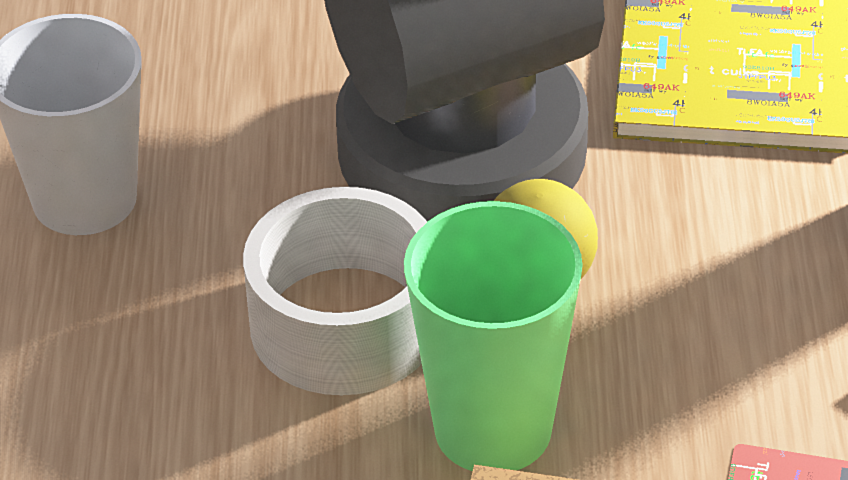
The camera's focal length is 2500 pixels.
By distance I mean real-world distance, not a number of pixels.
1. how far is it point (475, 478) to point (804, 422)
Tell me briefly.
Around 19.4 centimeters.
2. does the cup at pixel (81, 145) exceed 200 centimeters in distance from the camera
nope
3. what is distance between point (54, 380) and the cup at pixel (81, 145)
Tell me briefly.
About 11.4 centimeters apart.
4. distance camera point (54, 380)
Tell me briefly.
Around 118.2 centimeters.
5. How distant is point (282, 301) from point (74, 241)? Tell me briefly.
approx 15.0 centimeters
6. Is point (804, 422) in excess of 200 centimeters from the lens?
nope
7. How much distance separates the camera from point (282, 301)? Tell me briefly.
Around 115.0 centimeters.
